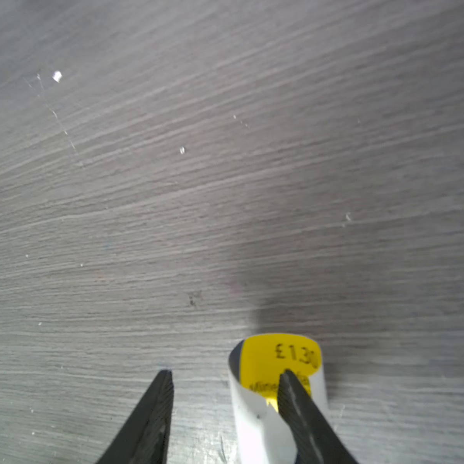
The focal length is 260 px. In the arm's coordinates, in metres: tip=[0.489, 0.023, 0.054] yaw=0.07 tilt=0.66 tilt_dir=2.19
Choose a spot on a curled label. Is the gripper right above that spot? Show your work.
Curled label: at (273, 353)
Going straight down, the gripper lands at: (231, 382)
Gap right in the picture: about 0.014 m
Gap up in the picture: about 0.008 m
Picture right, in the arm's axes = (cos(yaw), sin(yaw)) = (cos(0.07), sin(0.07)) = (0.998, 0.070)
Picture up, in the arm's axes = (-sin(yaw), cos(yaw)) = (-0.070, 0.998)
Move = gap right * picture right + gap up * picture up = 0.014 * (0.998, 0.070) + 0.008 * (-0.070, 0.998) = (0.013, 0.009) m
New position = tip + move = (0.489, 0.023) + (0.013, 0.009) = (0.502, 0.032) m
Length of the move = sqrt(0.013^2 + 0.009^2) = 0.016 m
Lined up (within 0.02 m)? 0.016 < 0.02, so yes
